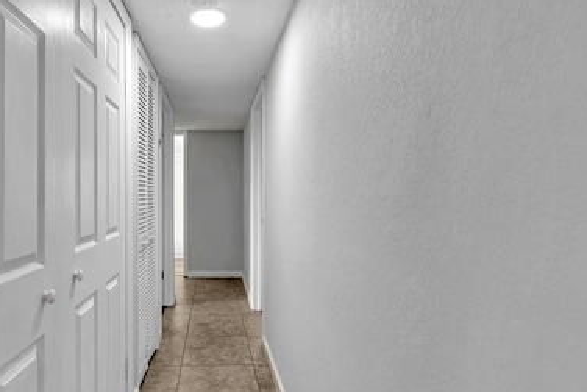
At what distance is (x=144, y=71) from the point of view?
2.88 metres

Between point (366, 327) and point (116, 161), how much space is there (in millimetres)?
1401

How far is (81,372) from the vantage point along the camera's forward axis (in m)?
1.46

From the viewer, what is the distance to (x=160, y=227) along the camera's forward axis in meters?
4.04

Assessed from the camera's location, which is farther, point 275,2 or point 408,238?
point 275,2

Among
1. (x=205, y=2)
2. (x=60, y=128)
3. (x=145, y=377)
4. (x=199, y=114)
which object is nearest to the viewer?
(x=60, y=128)

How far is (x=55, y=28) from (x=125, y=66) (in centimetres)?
110

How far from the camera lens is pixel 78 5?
57.8 inches

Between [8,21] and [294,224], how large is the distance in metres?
1.70

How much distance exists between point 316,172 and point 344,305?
620mm

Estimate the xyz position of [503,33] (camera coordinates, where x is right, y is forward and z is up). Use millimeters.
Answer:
(290, 701, 230)

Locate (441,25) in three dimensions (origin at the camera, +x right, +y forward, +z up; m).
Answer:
(0.26, 0.88, 0.31)

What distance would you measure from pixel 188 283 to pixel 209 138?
7.18 feet

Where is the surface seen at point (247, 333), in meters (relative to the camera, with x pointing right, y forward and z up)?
(-0.44, 4.00, -1.24)

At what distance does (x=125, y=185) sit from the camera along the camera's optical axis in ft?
7.39

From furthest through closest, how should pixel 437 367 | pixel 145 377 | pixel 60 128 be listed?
pixel 145 377
pixel 60 128
pixel 437 367

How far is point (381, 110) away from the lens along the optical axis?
1162 mm

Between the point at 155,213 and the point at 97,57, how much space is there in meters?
2.09

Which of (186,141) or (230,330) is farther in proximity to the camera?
(186,141)

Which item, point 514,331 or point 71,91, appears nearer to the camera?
point 514,331

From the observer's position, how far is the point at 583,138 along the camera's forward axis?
0.56 m

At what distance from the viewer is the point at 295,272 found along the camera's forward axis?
2342 mm

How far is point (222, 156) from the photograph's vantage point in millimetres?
6694
